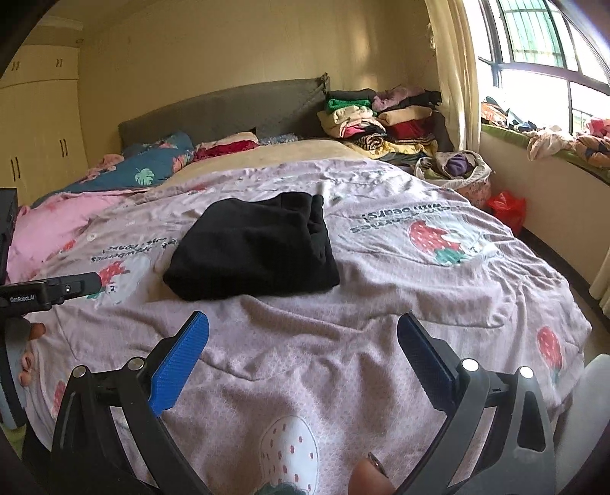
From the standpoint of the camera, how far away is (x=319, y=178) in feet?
2.17

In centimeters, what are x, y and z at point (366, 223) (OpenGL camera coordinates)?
(10.9, 4.6, -39.0)

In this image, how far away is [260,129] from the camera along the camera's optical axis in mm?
1868

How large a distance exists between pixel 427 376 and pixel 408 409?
9.3cm

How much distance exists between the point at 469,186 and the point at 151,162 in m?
1.83

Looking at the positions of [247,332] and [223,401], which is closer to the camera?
[223,401]

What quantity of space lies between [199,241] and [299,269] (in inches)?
5.02

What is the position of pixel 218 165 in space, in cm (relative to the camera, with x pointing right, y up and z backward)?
(-48.0, 48.1, -120.6)

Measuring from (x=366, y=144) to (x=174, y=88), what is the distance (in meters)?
2.00

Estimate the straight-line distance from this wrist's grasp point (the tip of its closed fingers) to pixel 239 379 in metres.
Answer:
0.09

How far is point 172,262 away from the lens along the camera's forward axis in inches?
9.69

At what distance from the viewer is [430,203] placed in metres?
0.42

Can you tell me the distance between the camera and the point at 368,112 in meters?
1.47

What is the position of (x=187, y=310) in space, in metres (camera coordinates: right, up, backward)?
(-0.131, -0.068, -0.237)

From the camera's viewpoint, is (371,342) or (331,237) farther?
(331,237)

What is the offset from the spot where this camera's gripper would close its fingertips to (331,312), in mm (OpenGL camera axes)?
(26, -24, -92)

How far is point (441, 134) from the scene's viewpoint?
4.732 feet

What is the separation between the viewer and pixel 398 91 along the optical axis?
1460 millimetres

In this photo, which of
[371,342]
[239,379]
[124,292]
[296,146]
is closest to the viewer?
[239,379]

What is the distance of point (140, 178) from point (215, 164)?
0.47 meters

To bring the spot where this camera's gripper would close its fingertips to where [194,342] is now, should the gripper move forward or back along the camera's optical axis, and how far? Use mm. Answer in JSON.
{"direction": "back", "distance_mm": 37}

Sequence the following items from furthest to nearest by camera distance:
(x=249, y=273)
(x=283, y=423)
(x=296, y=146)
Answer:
(x=296, y=146) → (x=249, y=273) → (x=283, y=423)

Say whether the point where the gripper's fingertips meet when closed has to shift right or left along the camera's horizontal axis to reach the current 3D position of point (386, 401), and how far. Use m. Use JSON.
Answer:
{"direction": "right", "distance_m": 0.060}

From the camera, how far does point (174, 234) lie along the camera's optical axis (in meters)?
0.43

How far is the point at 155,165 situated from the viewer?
1.03 metres

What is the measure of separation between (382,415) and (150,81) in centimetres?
293.0

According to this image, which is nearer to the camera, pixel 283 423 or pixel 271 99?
pixel 283 423
